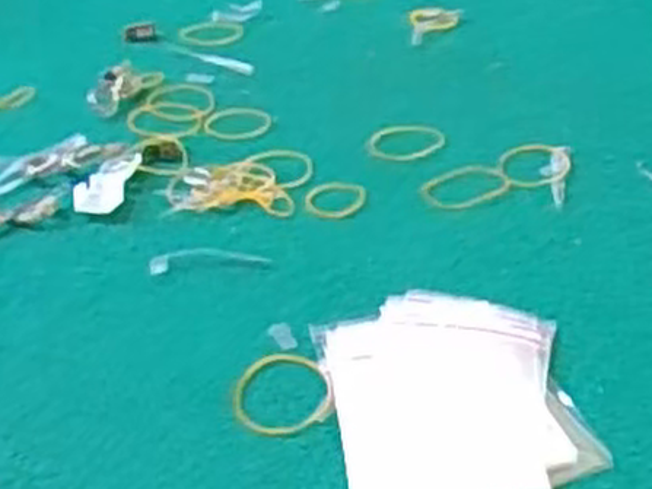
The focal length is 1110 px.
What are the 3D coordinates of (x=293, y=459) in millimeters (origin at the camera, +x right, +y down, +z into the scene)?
(-12, 82, 431)

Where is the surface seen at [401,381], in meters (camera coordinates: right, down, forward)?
(0.031, 0.056, 0.456)

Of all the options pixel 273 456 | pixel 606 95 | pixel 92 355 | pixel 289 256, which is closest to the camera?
pixel 273 456

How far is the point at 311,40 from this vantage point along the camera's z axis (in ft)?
2.43

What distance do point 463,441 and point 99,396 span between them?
15.1 cm

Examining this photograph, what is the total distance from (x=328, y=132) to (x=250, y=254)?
0.13 m

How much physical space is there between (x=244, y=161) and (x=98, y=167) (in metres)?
0.08

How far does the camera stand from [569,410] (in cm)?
44.0

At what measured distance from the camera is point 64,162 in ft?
1.98

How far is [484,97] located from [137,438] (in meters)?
0.33

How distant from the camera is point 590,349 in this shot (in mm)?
473

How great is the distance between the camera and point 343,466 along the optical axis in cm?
42.5

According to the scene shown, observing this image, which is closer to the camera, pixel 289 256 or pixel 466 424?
pixel 466 424

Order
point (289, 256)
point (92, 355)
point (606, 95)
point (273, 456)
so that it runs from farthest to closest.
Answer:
point (606, 95)
point (289, 256)
point (92, 355)
point (273, 456)

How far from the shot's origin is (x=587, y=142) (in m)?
0.62

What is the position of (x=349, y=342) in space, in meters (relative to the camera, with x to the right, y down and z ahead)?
(0.010, 0.042, 0.478)

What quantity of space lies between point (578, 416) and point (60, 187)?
299 mm

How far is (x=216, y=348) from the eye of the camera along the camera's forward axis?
0.49 metres

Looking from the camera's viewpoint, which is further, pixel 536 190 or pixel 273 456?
pixel 536 190

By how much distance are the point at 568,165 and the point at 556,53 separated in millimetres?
150

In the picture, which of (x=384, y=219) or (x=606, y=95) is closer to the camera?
(x=384, y=219)

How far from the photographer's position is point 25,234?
56.2 cm

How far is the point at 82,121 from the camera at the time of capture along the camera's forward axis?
665 mm
